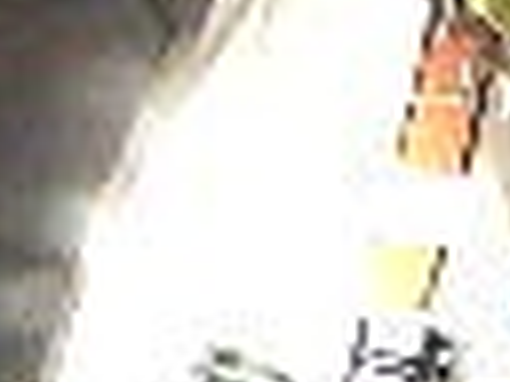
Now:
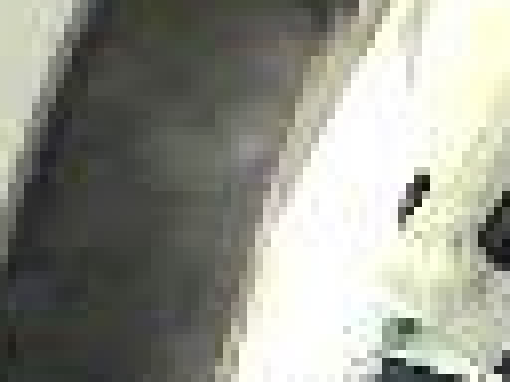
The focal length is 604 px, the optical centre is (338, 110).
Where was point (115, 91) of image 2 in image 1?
out of view
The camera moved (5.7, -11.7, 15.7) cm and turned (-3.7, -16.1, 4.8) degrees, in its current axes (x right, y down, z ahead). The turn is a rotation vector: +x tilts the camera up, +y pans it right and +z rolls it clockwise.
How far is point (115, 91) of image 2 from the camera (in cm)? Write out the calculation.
Match in image 1: out of view, so can't triangulate
Estimated depth ≈ 197.4 cm
